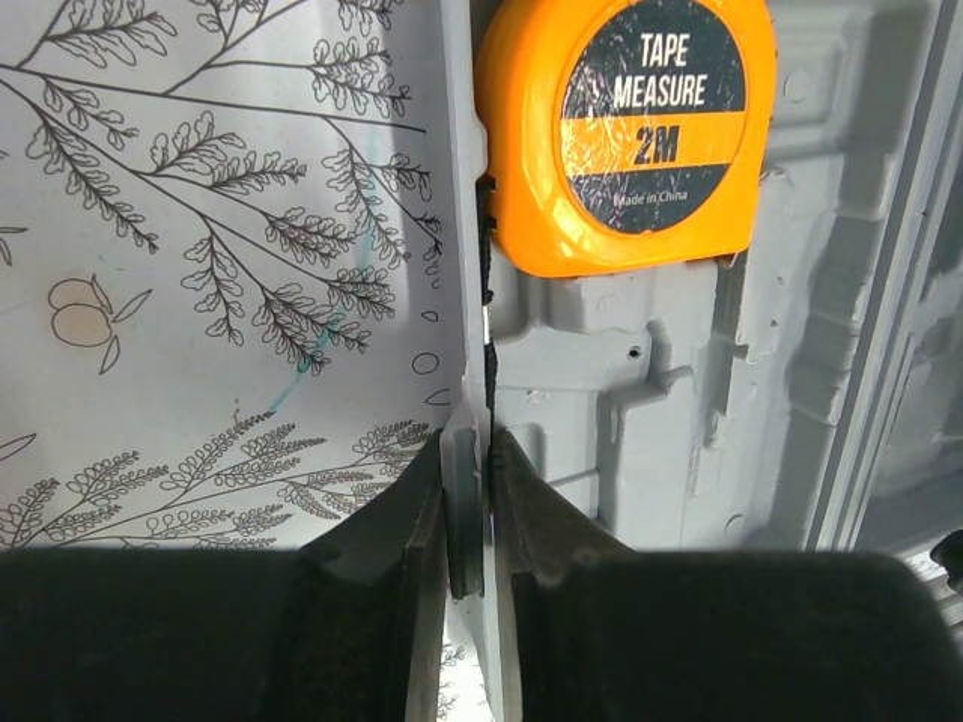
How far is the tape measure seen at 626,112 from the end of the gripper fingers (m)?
0.084 m.
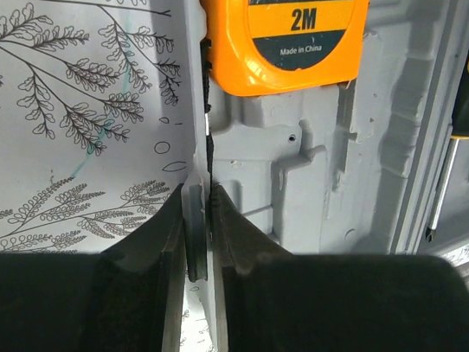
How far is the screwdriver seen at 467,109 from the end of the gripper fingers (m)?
0.135 m.
